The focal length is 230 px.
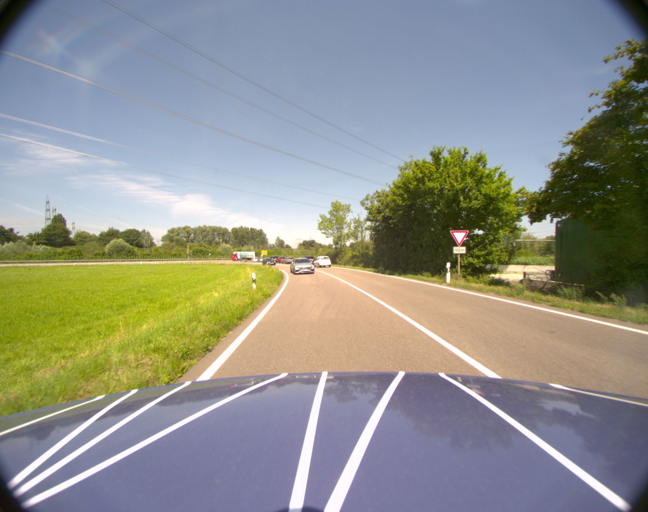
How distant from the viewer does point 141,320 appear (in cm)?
975

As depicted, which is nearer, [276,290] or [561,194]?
[561,194]

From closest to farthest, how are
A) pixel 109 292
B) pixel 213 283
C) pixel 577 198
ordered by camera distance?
pixel 577 198, pixel 109 292, pixel 213 283

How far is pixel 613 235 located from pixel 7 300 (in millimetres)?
28665

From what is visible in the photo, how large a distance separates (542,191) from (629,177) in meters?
2.56

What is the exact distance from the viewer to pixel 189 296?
15511 millimetres

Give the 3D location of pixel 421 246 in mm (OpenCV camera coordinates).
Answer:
(7044, -884, 16725)

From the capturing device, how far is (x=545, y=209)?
8.30 m

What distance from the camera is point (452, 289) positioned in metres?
9.87

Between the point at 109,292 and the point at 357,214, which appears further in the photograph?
the point at 357,214

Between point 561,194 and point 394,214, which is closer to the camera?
point 561,194

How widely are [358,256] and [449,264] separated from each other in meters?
17.7

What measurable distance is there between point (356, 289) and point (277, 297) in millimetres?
3789

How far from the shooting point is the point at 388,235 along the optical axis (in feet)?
70.6

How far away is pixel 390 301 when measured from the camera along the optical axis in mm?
7933

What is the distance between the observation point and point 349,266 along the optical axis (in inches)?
1250

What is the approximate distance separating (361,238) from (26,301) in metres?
29.3

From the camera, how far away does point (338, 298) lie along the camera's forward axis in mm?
8968

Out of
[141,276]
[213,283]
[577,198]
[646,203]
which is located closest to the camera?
[646,203]

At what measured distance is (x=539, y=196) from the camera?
8604 millimetres

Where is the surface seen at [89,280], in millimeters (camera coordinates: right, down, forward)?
(-25356, 2321, 24453)

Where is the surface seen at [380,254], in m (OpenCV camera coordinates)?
(5.66, -0.43, 23.13)

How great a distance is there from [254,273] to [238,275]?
2.72 m
